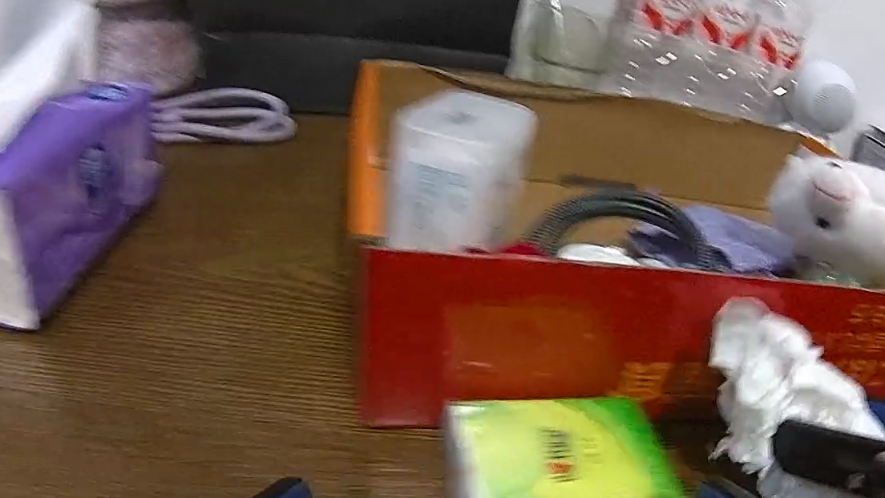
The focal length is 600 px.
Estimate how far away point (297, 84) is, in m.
0.432
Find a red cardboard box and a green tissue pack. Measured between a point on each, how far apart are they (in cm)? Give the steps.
Red cardboard box: at (446, 324), depth ≈ 17.3 cm
Green tissue pack: at (535, 469), depth ≈ 17.2 cm
Offset across the image ≈ 5.0 cm
Depth offset = 17.3 - 17.2 = 0.1 cm
Straight-line distance = √(offset across the image² + depth offset²) = √(5.0² + 0.1²) = 5.0 cm
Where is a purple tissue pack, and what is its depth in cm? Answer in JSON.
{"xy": [86, 143], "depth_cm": 20.9}
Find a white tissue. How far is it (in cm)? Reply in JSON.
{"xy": [776, 371], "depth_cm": 17.7}
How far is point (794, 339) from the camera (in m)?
0.179
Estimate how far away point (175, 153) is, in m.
0.350
